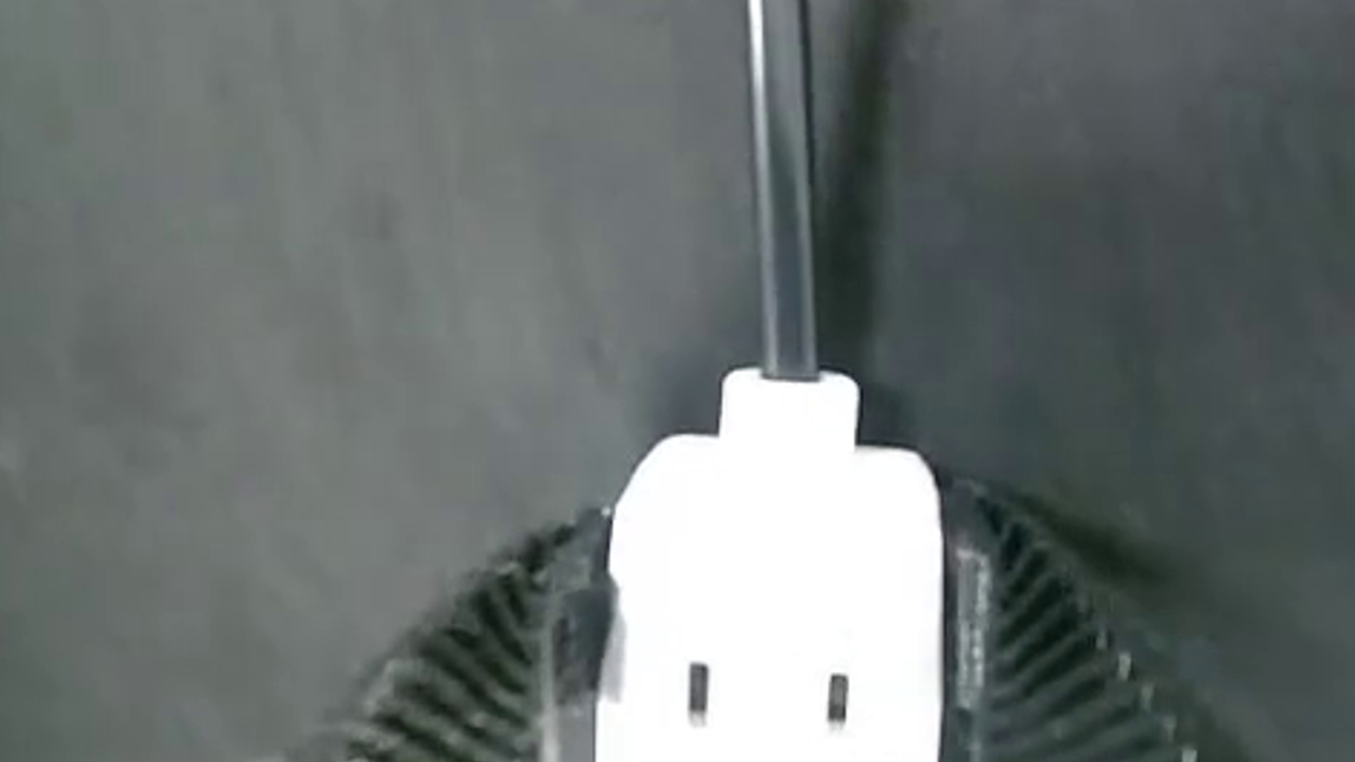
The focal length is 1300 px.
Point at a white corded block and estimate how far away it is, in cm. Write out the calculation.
Location: (775, 657)
Edges: (605, 681), (938, 701)
Span in pixels = sqrt((938 - 605)**2 + (701 - 681)**2) = 334 px
Real span ~ 2.9 cm
Distance = focal length * real span / span in pixels = 1300 * 2.9 / 334 = 11.3 cm
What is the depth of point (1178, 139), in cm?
10.7
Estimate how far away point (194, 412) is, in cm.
12.8
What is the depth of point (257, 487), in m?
0.130
